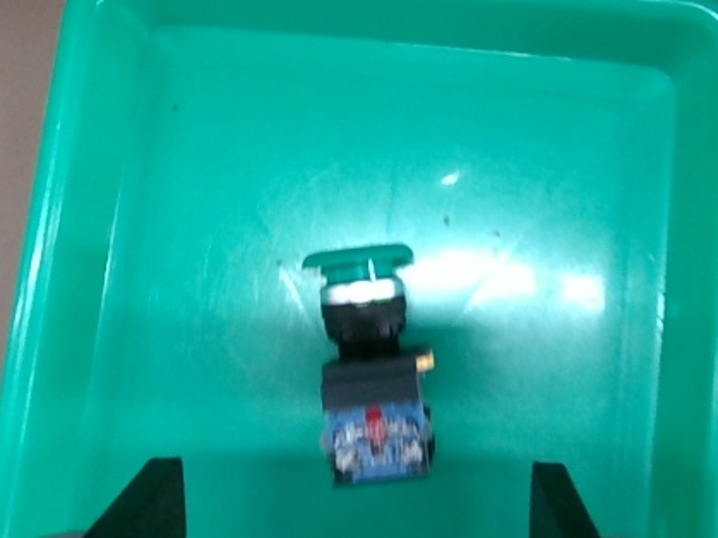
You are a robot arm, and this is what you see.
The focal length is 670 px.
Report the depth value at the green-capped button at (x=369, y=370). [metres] 0.218 meters.
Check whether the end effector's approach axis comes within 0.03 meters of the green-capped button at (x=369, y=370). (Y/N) Y.
